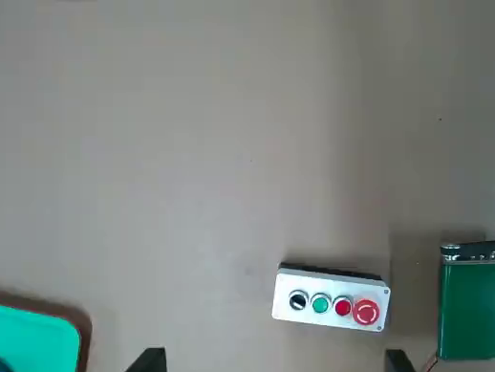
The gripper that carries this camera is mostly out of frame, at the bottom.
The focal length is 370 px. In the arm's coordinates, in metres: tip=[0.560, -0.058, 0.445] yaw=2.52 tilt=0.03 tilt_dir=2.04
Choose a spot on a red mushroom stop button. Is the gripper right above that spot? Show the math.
Red mushroom stop button: at (365, 313)
Going straight down, the gripper lands at: (289, 226)
Gap right in the picture ≈ 0.110 m
Gap up in the picture ≈ -0.116 m
Picture right, in the arm's axes = (cos(yaw), sin(yaw)) = (cos(2.52), sin(2.52)) = (-0.813, 0.582)
Picture up, in the arm's axes = (-sin(yaw), cos(yaw)) = (-0.582, -0.813)
Move = gap right * picture right + gap up * picture up = 0.110 * (-0.813, 0.582) + (-0.116) * (-0.582, -0.813) = (-0.022, 0.158) m
Goal = tip + move = (0.560, -0.058) + (-0.022, 0.158) = (0.538, 0.100) m
Length of the move = sqrt((-0.022)^2 + 0.158^2) = 0.160 m
Lined up (within 0.02 m)? 0.160 >= 0.02, so no
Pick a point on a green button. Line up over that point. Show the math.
Green button: at (320, 305)
Going straight down, the gripper lands at: (289, 226)
Gap right in the picture ≈ 0.046 m
Gap up in the picture ≈ -0.107 m
Picture right, in the arm's axes = (cos(yaw), sin(yaw)) = (cos(2.52), sin(2.52)) = (-0.813, 0.582)
Picture up, in the arm's axes = (-sin(yaw), cos(yaw)) = (-0.582, -0.813)
Move = gap right * picture right + gap up * picture up = 0.046 * (-0.813, 0.582) + (-0.107) * (-0.582, -0.813) = (0.025, 0.114) m
Goal = tip + move = (0.560, -0.058) + (0.025, 0.114) = (0.585, 0.056) m
Length of the move = sqrt(0.025^2 + 0.114^2) = 0.117 m
Already lined up (within 0.02 m)? 0.117 >= 0.02, so no
